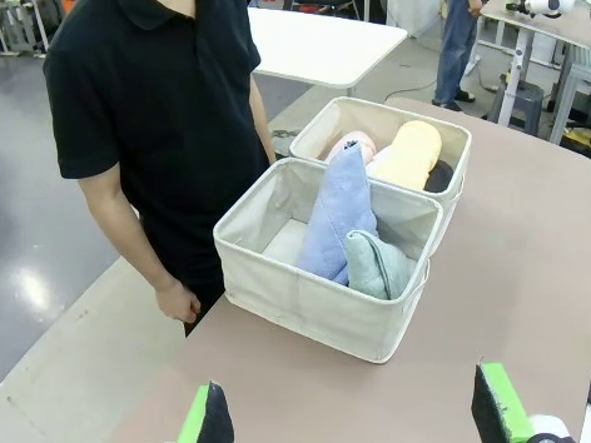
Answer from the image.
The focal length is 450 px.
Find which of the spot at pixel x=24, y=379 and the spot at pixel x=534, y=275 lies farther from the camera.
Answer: spot at pixel x=24, y=379
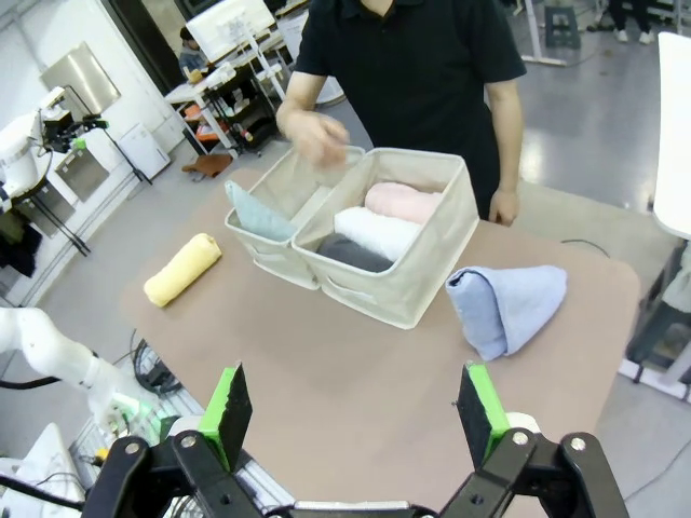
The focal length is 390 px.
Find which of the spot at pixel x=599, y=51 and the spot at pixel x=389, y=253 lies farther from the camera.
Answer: spot at pixel x=599, y=51
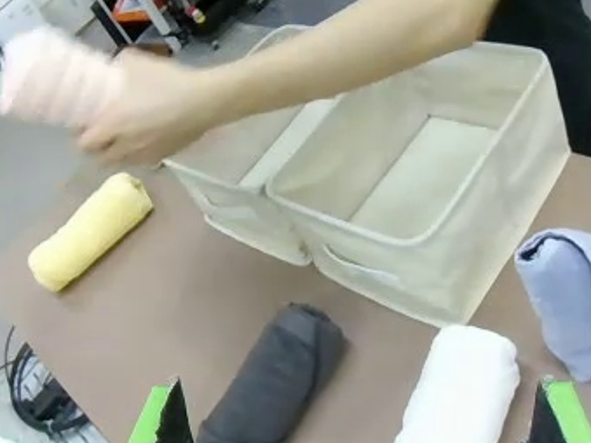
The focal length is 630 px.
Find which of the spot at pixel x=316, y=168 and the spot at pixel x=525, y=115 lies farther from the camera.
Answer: spot at pixel x=316, y=168
